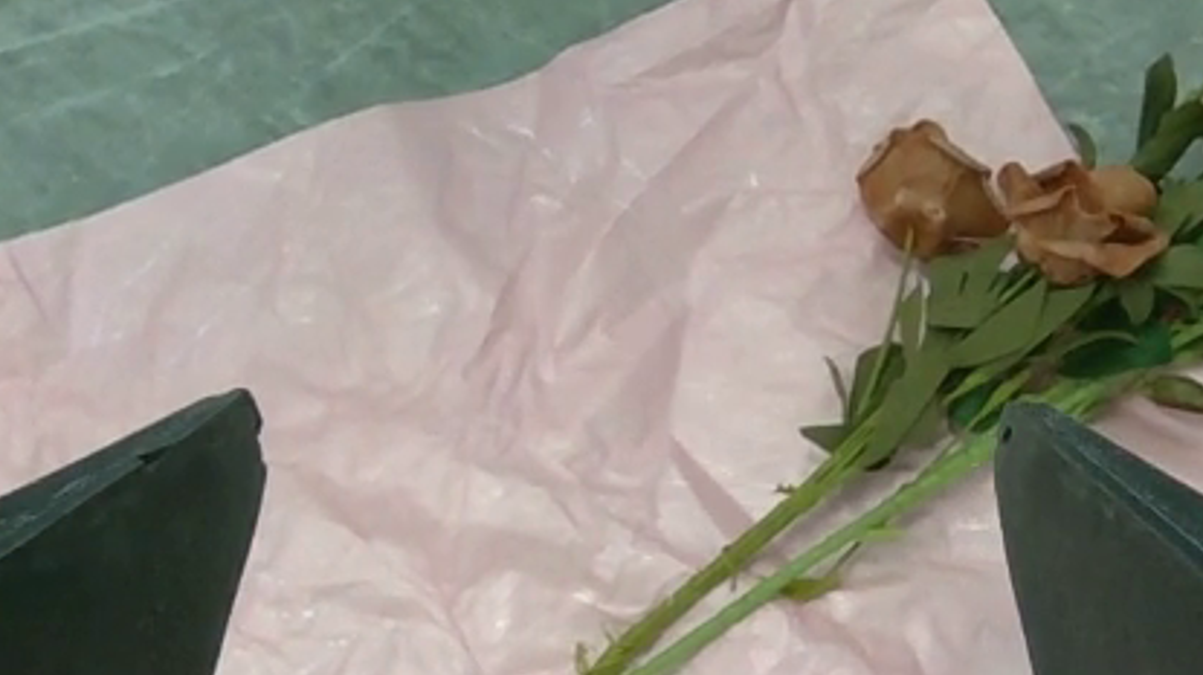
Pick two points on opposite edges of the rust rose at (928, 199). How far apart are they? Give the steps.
Actual span ≈ 4.4 cm
Opposite edges: (905, 129), (945, 247)
Apparent span = √((945 - 905)² + (247 - 129)²) = 125 px
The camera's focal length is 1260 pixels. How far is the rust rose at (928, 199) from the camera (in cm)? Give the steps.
Depth = focal length · actual span / apparent span = 1260 · 4.4 / 125 = 44.4 cm
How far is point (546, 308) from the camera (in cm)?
45.1
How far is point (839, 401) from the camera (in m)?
0.429
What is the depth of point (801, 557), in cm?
39.7
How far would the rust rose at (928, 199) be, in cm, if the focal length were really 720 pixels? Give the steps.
Depth = focal length · actual span / apparent span = 720 · 4.4 / 125 = 25.3 cm
